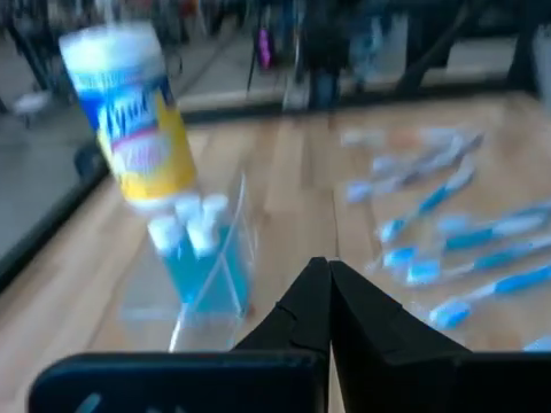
Measure the straight-line distance from point <142, 340> to point <125, 107>. I need it in mm.
261 mm

Tell me the distance between point <176, 117> and point <289, 368>. I need it in mm.
489 mm

Range to point <142, 340>? I need it in mm.
362 mm

So how far away from us is point <527, 40> in this picture? I need it in mm.
628 mm

Checking: how far is point <478, 60> from point <296, 347>? I need it in mm.
805 mm

Say the depth of point <125, 107>. I need it in mm.
441 mm

Measured from the camera, is point <296, 347> farther than point <289, 368>? Reply YES or NO.
YES

